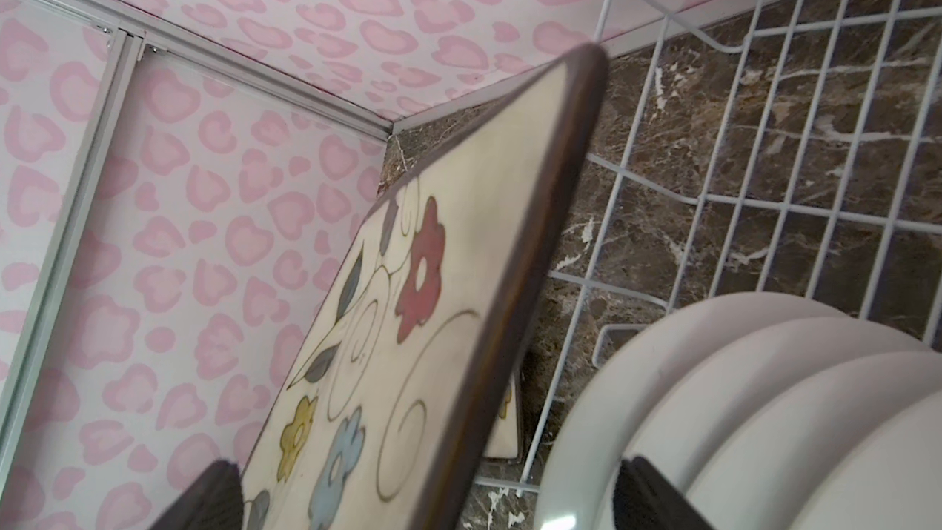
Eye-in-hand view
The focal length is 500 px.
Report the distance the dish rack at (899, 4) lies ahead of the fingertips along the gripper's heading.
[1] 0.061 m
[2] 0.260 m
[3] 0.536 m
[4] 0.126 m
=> 2
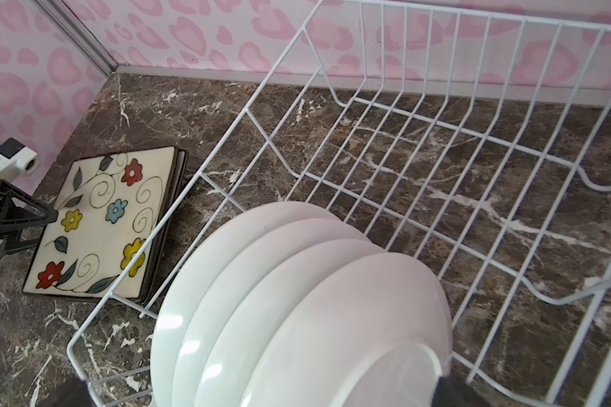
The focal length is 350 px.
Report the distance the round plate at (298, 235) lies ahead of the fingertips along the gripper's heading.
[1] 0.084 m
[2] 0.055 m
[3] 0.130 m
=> 3
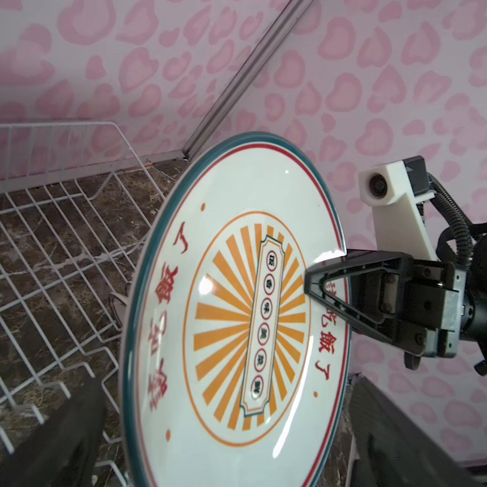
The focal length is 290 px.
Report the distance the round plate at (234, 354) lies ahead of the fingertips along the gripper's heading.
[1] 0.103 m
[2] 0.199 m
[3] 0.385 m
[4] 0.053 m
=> 4
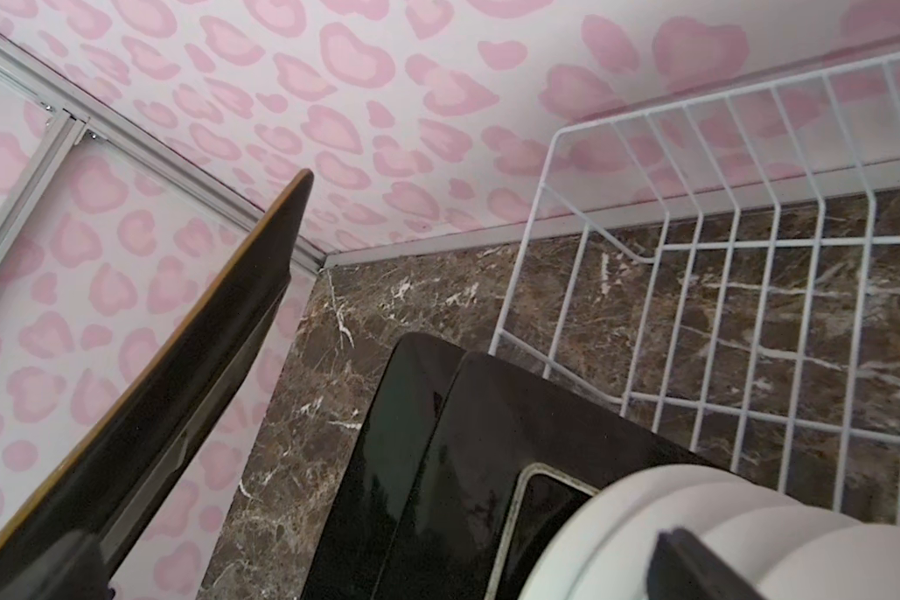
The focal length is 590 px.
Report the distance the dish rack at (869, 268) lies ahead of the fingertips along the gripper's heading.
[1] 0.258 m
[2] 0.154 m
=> 1
